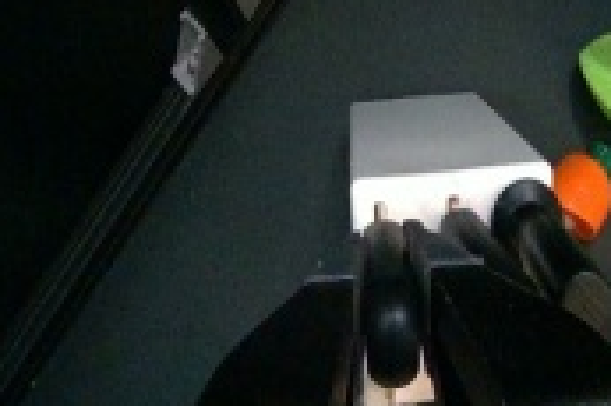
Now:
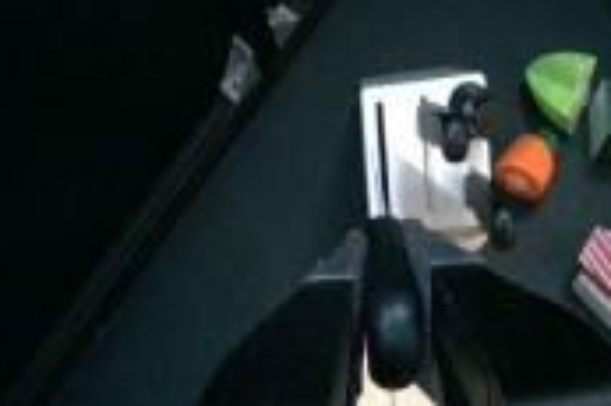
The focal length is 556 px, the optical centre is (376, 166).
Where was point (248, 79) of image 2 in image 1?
[207, 62]
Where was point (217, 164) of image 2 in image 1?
[175, 168]
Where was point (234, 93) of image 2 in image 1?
[189, 81]
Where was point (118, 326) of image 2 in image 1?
[59, 372]
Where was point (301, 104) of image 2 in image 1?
[281, 90]
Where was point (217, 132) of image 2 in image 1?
[170, 133]
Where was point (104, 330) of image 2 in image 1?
[43, 375]
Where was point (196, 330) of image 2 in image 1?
[149, 383]
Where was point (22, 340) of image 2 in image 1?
out of view
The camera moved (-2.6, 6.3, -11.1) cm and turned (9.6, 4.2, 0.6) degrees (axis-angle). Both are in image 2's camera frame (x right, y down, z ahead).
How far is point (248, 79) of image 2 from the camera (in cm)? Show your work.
Match in image 1: (207, 62)
Lens distortion: small, but non-square pixels can throw off triangulation
Estimated depth ≈ 44.9 cm
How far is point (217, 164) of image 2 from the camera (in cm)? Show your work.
Match in image 1: (175, 168)
Lens distortion: small
Corrected for the turn = (175, 168) rotated by (-9.6, -4.2, -0.6) degrees = (124, 266)
Disparity in y = 266 − 164 = 102 px
Pixels from centre = 266 − 166 = 100 px
Depth = (focal length × move down − pixels from centre × move ahead) ÷ disparity = (556 × 6.3 − 100 × (-11.1)) ÷ 102 = (3502.8 − (-1110)) ÷ 102 = 4612.8 ÷ 102 = 45.2 cm
